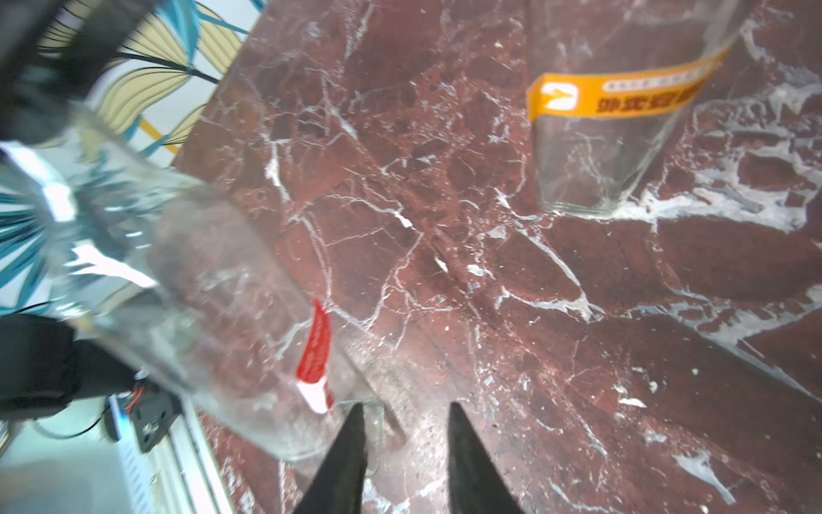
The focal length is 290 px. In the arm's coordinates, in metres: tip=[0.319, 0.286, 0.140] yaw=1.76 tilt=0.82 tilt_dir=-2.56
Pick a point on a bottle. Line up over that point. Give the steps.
Bottle: pixel (623, 59)
Where the gripper would land: (474, 377)
Error right in the image ~ 0.074 m
Error up in the image ~ 0.098 m
Image right, in the arm's axes = (cos(yaw), sin(yaw)) = (cos(1.76), sin(1.76)) = (-0.188, 0.982)
Image up, in the arm's axes = (-sin(yaw), cos(yaw)) = (-0.982, -0.188)
Move = error right * image right + error up * image up = 0.074 * (-0.188, 0.982) + 0.098 * (-0.982, -0.188) = (-0.110, 0.054) m
Target = tip + move = (0.319, 0.286) + (-0.110, 0.054) = (0.209, 0.340) m
Distance to move = sqrt((-0.110)**2 + 0.054**2) = 0.123 m
Lined up before moving (within 0.02 m)? 0.123 >= 0.02, so no
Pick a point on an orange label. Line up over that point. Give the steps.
Orange label: pixel (655, 91)
Where the gripper would land: (474, 377)
Error right in the image ~ 0.084 m
Error up in the image ~ 0.094 m
Image right, in the arm's axes = (cos(yaw), sin(yaw)) = (cos(1.76), sin(1.76)) = (-0.188, 0.982)
Image up, in the arm's axes = (-sin(yaw), cos(yaw)) = (-0.982, -0.188)
Move = error right * image right + error up * image up = 0.084 * (-0.188, 0.982) + 0.094 * (-0.982, -0.188) = (-0.108, 0.065) m
Target = tip + move = (0.319, 0.286) + (-0.108, 0.065) = (0.211, 0.351) m
Distance to move = sqrt((-0.108)**2 + 0.065**2) = 0.126 m
Lined up before moving (within 0.02 m)? 0.126 >= 0.02, so no
